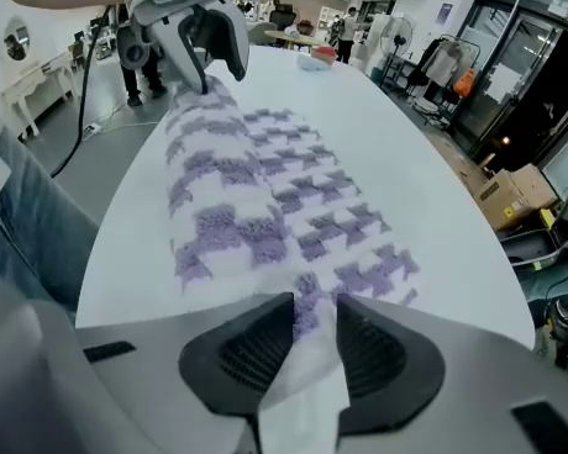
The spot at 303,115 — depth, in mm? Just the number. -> 309
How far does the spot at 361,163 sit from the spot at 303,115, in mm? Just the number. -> 151
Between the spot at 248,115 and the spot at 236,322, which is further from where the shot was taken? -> spot at 248,115
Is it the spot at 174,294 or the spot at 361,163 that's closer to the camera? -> spot at 174,294
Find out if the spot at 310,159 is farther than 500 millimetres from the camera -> no
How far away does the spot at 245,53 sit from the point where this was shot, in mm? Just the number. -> 177
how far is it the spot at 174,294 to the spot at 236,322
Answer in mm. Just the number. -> 102
